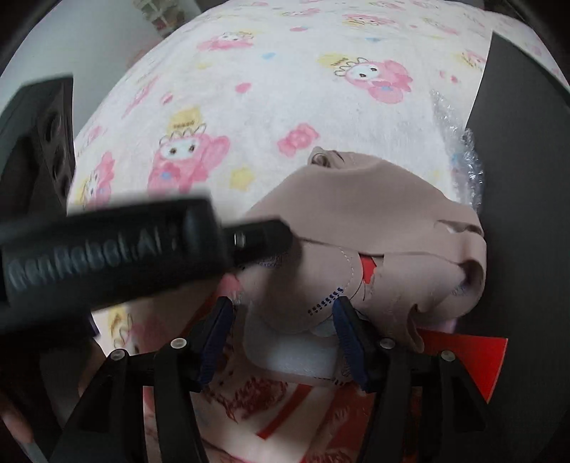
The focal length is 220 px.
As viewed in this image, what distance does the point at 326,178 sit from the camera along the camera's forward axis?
0.12m

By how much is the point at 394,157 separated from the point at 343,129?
0.04 meters

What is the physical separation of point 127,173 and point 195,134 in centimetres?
9.0

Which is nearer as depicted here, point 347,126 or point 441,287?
point 441,287

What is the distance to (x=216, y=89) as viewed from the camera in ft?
0.60

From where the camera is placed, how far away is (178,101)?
0.630 ft

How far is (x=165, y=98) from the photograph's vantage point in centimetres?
20.0

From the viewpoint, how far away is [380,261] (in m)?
0.11

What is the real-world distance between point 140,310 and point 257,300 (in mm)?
96

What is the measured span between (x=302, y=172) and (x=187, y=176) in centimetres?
9.6

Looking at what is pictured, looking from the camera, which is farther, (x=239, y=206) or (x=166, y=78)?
(x=166, y=78)

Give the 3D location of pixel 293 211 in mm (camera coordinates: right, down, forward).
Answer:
(6, -18, 120)

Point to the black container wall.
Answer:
(520, 199)

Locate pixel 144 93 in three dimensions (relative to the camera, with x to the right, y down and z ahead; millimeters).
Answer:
(-208, -228, 226)

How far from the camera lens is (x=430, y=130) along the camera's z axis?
0.12m

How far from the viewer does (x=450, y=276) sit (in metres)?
0.09

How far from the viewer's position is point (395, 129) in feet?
0.42
